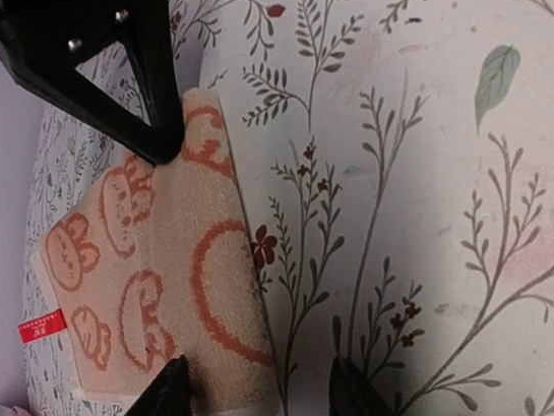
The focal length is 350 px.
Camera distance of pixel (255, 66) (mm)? 139 millimetres
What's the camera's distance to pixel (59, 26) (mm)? 93 millimetres
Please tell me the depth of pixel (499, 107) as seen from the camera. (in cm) 7.8 centimetres
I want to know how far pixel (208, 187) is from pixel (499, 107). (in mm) 100 millimetres
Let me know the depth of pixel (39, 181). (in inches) 15.0 inches
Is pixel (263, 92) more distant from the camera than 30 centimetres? nope
